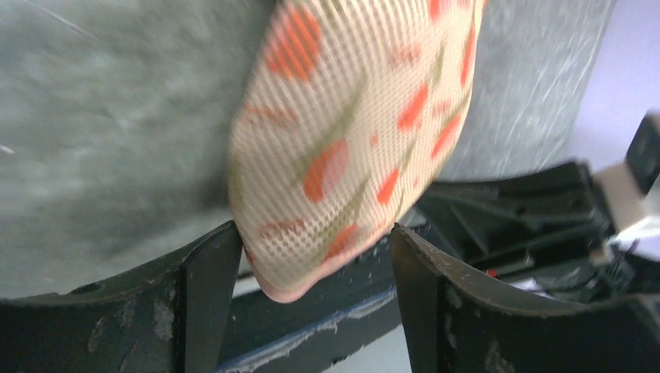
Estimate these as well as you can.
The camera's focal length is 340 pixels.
As far as I can tell, pixel (524, 22) is 0.347 m from the camera.
Pixel (300, 214) has a depth from the camera of 0.144 m.
The picture puts pixel (271, 102) at a depth of 0.126 m.
The direct distance between pixel (152, 134) and pixel (271, 102) works out to 0.064 m.
The z-distance from the camera to pixel (638, 185) is 0.210 m.
